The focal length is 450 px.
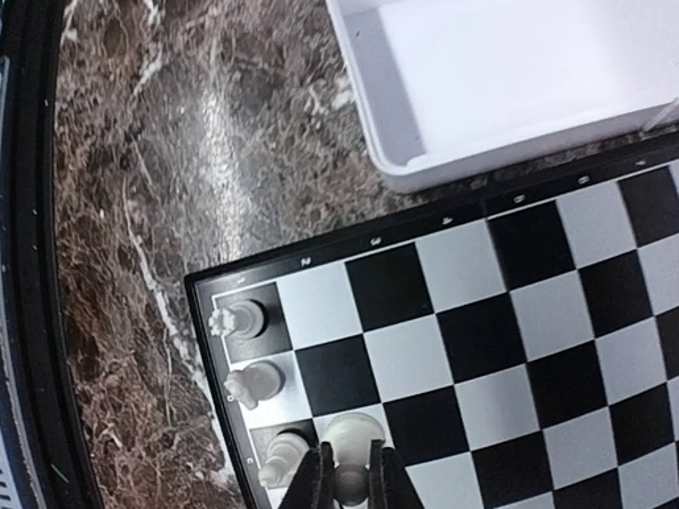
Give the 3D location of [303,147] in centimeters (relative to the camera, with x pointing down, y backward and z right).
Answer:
(-5.3, -21.8, -1.8)

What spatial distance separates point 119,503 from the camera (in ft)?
0.74

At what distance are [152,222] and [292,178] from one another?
0.270 feet

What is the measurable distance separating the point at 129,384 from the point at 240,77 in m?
0.18

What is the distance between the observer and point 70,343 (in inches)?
9.35

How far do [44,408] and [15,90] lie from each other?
22.8cm

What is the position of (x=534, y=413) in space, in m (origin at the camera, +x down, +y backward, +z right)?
(0.069, -0.173, 0.083)

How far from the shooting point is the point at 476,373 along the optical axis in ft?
0.59

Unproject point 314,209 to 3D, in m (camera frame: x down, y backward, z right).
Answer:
(-0.022, -0.215, -0.012)

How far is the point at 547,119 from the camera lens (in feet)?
0.63

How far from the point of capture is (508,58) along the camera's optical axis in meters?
0.20

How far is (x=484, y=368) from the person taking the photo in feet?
0.59

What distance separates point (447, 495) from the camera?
0.581 ft

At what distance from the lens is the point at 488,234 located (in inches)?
7.22

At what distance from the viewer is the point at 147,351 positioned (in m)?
0.23

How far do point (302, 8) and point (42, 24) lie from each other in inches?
8.50

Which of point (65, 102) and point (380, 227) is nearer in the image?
point (380, 227)

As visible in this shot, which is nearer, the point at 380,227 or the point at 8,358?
the point at 380,227

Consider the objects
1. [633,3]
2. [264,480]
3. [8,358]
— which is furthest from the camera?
[8,358]

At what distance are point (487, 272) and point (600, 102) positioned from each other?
10.6cm

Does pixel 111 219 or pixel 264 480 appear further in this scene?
pixel 111 219

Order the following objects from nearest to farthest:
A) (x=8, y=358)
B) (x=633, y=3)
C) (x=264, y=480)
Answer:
(x=264, y=480)
(x=633, y=3)
(x=8, y=358)

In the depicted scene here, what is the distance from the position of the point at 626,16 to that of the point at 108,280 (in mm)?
325
